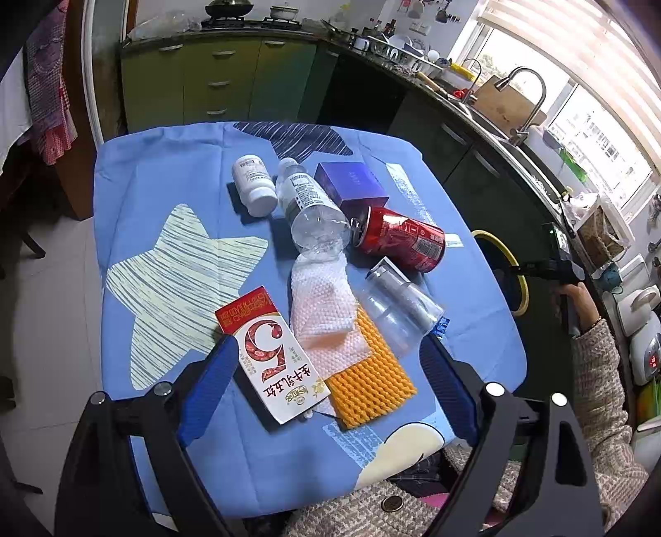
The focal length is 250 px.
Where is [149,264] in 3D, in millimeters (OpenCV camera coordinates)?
(-211, -7, 246)

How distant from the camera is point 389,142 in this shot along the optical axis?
51.2 cm

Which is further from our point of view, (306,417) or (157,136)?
(157,136)

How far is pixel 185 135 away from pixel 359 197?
0.324 meters

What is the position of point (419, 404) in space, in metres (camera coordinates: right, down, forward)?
(0.105, 0.154, 0.250)

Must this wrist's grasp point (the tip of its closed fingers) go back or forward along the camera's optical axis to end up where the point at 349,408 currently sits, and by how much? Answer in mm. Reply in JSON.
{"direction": "forward", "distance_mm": 85}

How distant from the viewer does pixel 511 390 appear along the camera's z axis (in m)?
0.291

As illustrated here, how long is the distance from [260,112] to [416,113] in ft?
3.922

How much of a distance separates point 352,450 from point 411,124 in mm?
1185

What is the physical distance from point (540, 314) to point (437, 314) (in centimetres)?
77.4

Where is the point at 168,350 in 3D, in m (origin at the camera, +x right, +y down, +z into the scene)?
(-0.160, 0.080, 0.209)

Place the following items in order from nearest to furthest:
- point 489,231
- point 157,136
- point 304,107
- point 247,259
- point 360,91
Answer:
point 247,259
point 157,136
point 489,231
point 360,91
point 304,107

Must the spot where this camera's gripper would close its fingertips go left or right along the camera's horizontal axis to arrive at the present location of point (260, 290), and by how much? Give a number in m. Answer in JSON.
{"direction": "left", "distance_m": 0.062}

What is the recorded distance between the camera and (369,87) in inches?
42.30

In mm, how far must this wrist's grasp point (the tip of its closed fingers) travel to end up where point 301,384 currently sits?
91

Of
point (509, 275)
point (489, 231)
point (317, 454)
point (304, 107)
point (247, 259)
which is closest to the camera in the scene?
point (317, 454)

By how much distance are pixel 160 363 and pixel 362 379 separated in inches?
7.95

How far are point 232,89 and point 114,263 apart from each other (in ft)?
5.369

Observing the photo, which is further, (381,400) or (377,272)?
(377,272)

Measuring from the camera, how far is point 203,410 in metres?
0.075

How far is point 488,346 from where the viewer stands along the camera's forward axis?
32.2 centimetres

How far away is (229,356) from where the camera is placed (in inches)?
4.15

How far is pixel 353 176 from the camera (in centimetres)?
33.6

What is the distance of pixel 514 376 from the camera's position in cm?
30.7

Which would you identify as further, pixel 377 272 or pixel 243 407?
pixel 377 272

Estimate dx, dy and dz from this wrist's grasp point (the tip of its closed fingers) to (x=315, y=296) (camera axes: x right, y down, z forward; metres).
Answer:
(-0.013, -0.009, 0.121)

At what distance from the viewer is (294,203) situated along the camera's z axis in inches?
10.47
